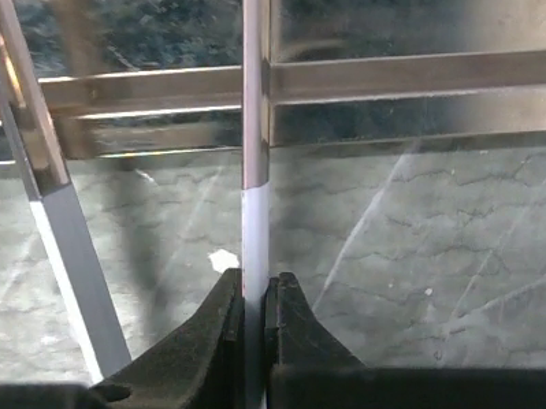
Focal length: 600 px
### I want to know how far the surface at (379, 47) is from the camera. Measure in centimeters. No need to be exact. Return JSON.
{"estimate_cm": 15}

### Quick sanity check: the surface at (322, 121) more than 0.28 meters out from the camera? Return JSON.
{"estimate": false}

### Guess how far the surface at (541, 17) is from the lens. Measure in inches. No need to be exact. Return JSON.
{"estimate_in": 6}

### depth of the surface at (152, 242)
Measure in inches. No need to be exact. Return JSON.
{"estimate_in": 6}

